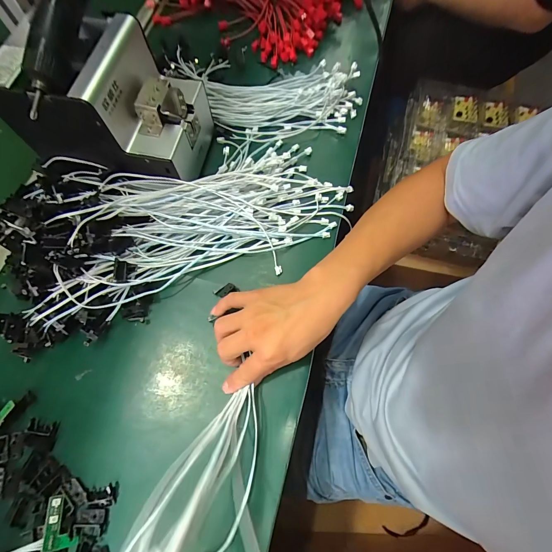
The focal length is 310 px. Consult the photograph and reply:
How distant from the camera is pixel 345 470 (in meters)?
0.458

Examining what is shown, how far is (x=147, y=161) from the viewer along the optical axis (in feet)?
1.138

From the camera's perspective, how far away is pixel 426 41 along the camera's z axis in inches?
34.78

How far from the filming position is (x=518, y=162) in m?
0.276

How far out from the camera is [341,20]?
0.528 m

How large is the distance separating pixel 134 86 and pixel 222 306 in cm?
26.6

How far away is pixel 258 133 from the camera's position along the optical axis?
1.440ft

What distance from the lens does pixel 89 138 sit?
332 millimetres

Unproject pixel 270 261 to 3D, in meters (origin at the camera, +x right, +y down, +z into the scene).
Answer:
(-0.007, -0.017, 0.379)

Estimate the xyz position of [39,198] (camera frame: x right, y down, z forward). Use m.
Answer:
(-0.283, -0.092, 0.371)

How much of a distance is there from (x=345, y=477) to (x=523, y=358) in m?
0.336

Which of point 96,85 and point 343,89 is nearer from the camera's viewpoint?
point 96,85

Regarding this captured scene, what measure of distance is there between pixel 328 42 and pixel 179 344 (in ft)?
1.771

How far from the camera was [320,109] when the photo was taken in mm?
444

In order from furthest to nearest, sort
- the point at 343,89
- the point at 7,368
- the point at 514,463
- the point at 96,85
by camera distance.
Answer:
the point at 343,89 > the point at 7,368 > the point at 96,85 > the point at 514,463

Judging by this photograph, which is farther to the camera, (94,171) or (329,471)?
(329,471)

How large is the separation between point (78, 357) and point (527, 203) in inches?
18.57

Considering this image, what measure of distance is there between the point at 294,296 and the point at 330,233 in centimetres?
12.1

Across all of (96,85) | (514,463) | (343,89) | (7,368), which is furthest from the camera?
(343,89)

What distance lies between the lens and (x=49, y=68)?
0.282 metres

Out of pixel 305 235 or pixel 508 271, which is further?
pixel 305 235

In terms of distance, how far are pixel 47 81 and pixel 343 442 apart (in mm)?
559

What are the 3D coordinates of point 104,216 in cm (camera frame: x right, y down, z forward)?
(-19.7, -6.9, 35.7)
